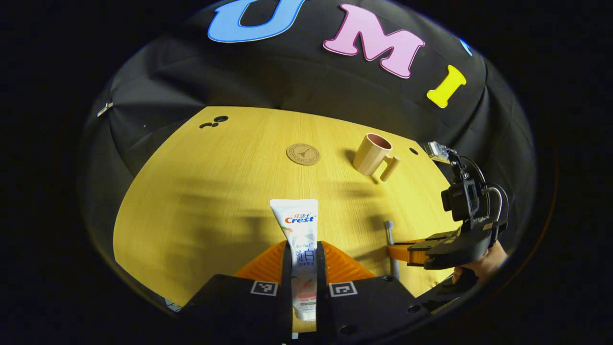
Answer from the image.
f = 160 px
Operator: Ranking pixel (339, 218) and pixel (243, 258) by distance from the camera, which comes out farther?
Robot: Pixel (339, 218)
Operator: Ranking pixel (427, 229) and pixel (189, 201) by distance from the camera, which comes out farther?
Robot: Pixel (427, 229)
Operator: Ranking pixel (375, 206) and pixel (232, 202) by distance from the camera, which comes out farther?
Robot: Pixel (375, 206)
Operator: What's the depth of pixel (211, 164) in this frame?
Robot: 30.6 cm
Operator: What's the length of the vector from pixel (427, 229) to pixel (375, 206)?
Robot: 19.0 cm
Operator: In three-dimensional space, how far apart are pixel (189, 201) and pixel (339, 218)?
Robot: 29.7 cm
